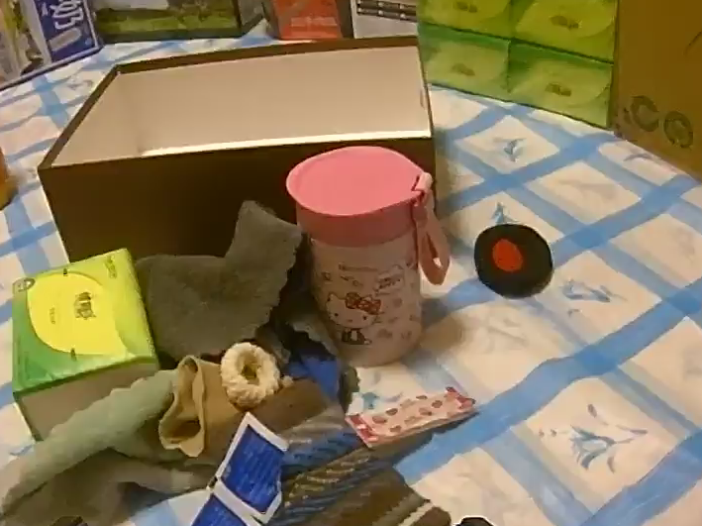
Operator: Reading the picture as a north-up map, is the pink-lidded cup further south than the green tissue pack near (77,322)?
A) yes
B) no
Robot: B
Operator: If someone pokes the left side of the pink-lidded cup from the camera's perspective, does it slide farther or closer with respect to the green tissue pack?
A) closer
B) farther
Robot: B
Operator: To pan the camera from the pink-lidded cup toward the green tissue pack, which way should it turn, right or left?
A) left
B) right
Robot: A
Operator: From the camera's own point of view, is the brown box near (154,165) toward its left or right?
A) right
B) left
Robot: B
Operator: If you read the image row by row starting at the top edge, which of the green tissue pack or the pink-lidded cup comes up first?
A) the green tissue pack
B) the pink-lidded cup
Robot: B
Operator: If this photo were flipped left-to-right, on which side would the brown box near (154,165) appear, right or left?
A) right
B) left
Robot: A
